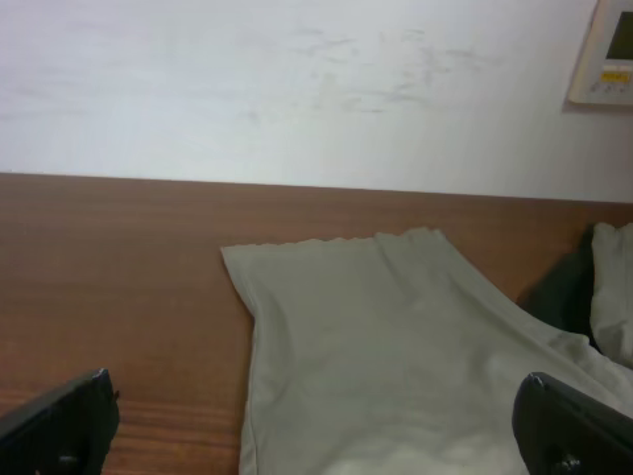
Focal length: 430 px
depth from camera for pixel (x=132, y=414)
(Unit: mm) approximately 287 millimetres
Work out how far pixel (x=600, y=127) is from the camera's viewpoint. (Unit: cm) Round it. approximately 59 centimetres
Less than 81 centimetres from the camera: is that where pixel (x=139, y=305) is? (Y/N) Y
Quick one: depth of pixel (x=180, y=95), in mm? approximately 577 millimetres
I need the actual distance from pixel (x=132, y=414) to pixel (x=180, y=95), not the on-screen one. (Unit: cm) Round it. approximately 43 centimetres
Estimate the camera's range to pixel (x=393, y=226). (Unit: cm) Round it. approximately 54 centimetres
